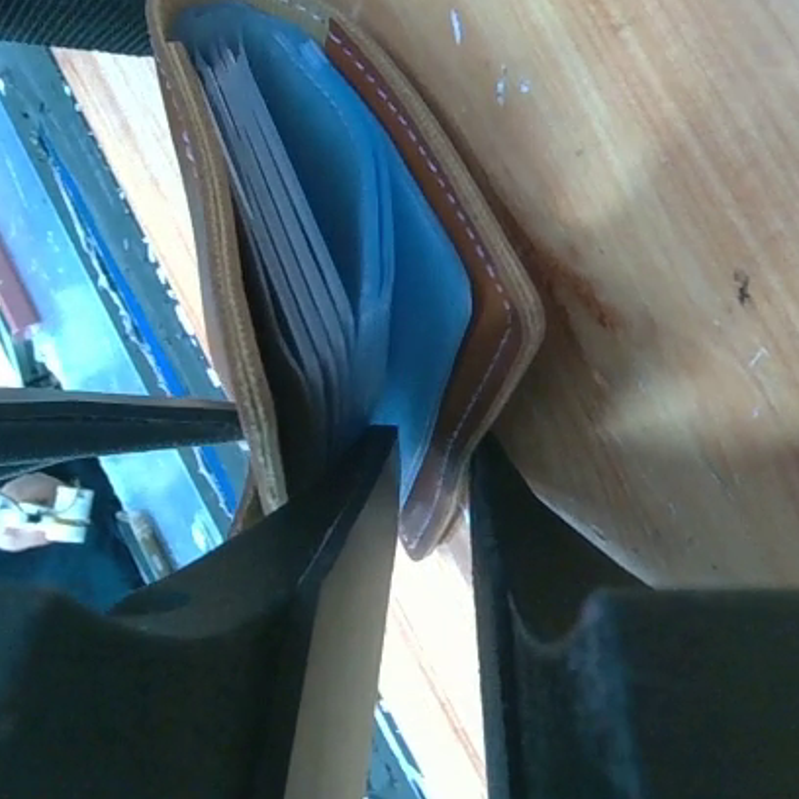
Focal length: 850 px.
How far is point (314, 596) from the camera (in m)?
0.079
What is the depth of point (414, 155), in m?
0.118
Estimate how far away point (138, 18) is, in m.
0.137
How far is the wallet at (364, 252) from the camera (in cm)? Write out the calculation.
Real span ≈ 4.5 cm
Edges: (202, 280), (498, 229)
Span in pixels = sqrt((498 - 202)^2 + (280 - 229)^2) = 300 px
Distance = focal length * real span / span in pixels = 850 * 4.5 / 300 = 12.8 cm
